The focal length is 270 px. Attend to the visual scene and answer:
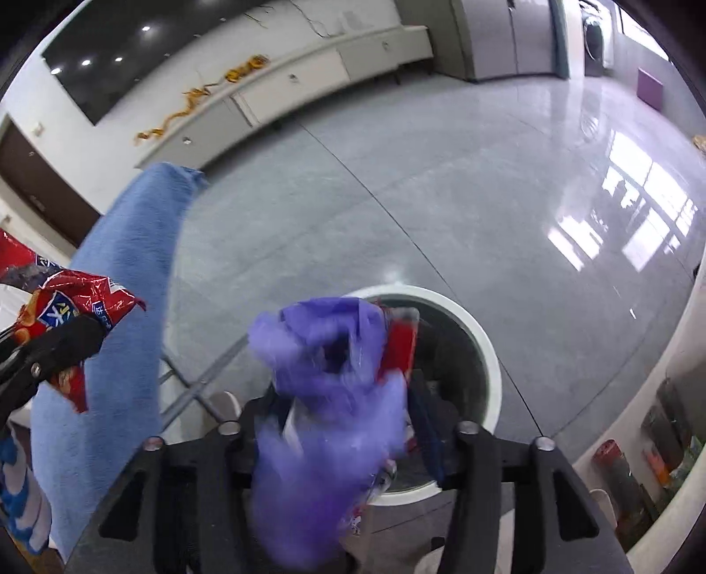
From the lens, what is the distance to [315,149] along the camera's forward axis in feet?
3.461

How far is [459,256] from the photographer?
615 millimetres

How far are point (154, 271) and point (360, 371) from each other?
272mm

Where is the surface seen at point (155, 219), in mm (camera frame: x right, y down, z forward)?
(-242, -110, 263)

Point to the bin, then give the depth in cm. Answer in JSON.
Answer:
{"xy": [487, 353], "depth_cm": 25.2}

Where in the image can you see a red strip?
(397,342)

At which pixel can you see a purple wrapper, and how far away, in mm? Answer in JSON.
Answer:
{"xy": [326, 389], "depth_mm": 84}

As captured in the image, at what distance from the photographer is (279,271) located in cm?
77.9

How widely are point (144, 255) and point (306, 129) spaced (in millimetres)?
1301

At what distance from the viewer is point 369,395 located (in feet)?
0.286

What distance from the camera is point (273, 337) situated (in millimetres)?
85

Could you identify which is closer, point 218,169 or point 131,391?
point 131,391

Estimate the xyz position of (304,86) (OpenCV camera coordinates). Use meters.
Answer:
(-0.232, -1.158, 1.067)

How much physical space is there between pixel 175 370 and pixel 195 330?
51.0 centimetres

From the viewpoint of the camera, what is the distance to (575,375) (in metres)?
0.405

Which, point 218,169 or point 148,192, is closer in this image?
point 148,192

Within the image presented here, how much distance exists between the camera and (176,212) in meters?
0.315

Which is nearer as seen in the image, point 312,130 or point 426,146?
point 426,146

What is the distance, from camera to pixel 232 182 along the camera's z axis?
1178mm

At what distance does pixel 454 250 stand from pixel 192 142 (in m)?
1.365
